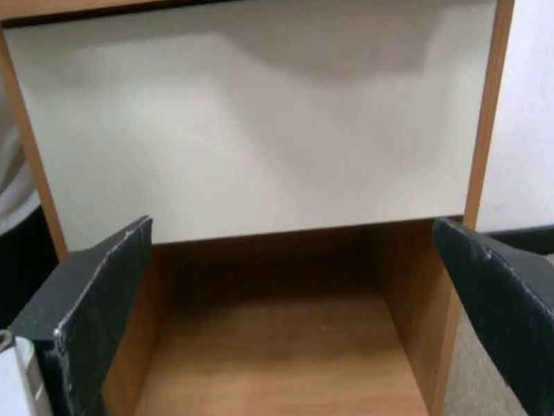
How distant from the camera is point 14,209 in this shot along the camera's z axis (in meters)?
0.31

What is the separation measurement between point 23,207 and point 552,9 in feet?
2.54

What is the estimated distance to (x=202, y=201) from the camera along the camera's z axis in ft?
0.94

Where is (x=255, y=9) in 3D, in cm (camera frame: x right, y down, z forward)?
(-1.5, -10.3, 23.5)

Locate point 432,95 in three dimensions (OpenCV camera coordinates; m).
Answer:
(0.117, -0.064, 0.263)

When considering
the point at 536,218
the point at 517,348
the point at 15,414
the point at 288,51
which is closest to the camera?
the point at 15,414

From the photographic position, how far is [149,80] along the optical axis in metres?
0.25

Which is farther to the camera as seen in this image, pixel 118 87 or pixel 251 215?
pixel 251 215

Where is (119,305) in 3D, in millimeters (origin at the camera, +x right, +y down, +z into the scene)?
(-48, 22, 99)

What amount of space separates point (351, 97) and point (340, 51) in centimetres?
2.7

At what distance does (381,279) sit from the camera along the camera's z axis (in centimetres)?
56.9

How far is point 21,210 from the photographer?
321 mm

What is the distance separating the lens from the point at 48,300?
8.0 centimetres

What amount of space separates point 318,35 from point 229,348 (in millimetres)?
366

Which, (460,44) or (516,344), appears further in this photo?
(460,44)

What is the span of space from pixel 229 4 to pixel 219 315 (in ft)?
1.30

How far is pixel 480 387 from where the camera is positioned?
51.7 cm

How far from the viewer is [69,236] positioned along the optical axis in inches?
11.59

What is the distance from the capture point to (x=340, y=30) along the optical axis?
0.24m

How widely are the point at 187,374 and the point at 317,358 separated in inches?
7.22

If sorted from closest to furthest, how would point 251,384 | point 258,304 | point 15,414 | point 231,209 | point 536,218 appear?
point 15,414 < point 231,209 < point 251,384 < point 258,304 < point 536,218

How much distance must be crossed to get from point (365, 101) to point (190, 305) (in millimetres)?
415

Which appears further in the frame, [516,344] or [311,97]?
[311,97]
